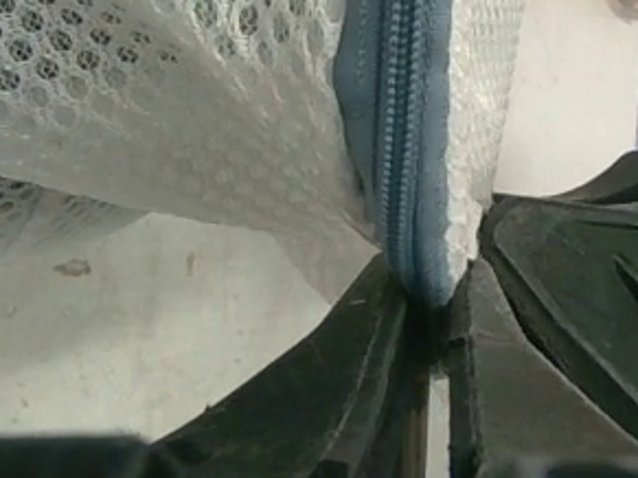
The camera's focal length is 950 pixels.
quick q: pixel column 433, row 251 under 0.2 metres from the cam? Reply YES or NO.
YES
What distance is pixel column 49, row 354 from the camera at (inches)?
9.7 inches, roughly.
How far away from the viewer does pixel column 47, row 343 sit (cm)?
It's about 24.5 centimetres away.
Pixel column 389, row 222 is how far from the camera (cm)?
It's 11.8 centimetres away.
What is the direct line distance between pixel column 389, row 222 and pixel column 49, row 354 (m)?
approx 0.151 metres
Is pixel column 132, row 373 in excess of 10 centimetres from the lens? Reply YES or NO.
YES
